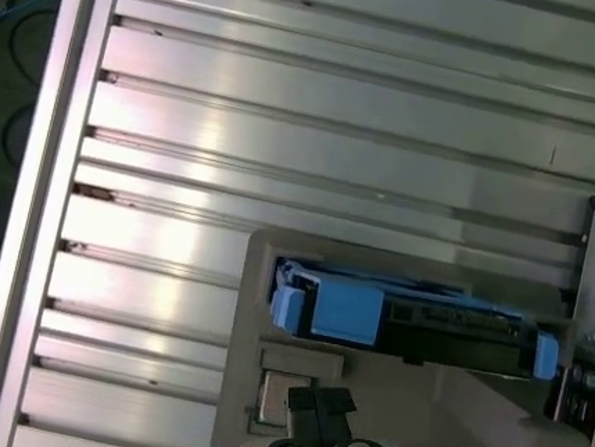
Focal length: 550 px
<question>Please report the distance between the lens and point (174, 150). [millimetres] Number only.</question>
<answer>377</answer>
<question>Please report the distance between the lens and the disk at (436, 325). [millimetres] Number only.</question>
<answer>227</answer>
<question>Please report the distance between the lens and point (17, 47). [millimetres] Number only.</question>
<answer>1168</answer>
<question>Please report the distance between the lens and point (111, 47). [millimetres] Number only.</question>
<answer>372</answer>
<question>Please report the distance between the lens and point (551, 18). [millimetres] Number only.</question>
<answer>392</answer>
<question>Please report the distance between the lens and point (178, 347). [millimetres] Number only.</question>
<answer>376</answer>
